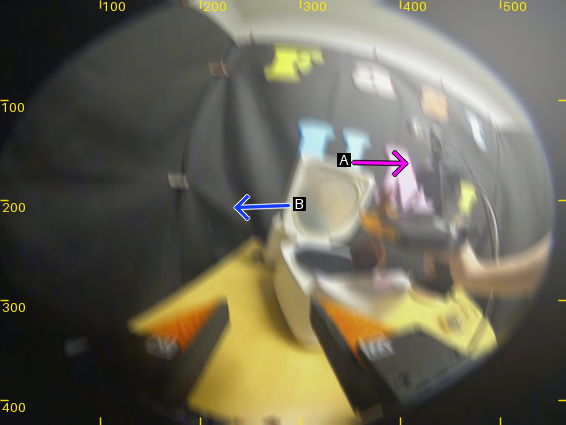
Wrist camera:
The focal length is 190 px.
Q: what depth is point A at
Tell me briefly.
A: 70.0 cm, roughly.
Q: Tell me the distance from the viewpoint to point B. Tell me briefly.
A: 85.6 cm from the camera.
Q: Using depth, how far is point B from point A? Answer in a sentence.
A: It comes to 83.0 cm.
